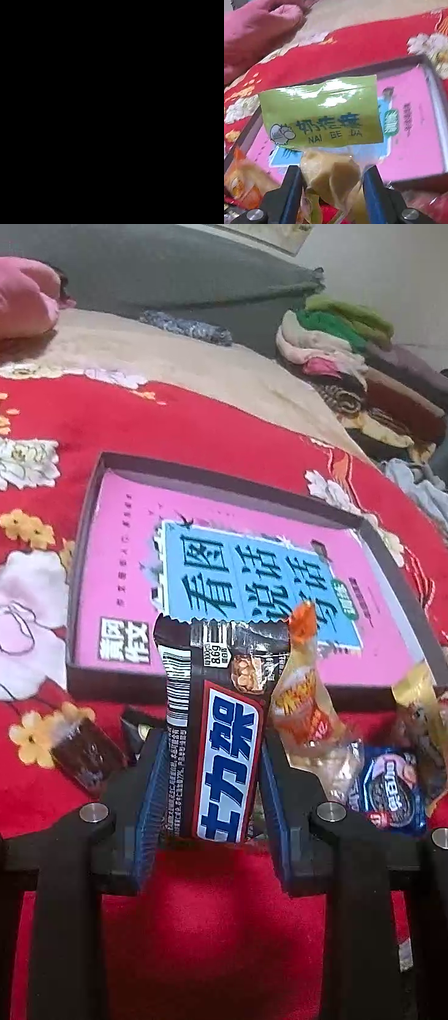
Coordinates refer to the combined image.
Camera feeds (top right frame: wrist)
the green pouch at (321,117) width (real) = 3.6 centimetres.
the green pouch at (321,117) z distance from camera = 12.4 centimetres.
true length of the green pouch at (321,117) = 7.0 centimetres.
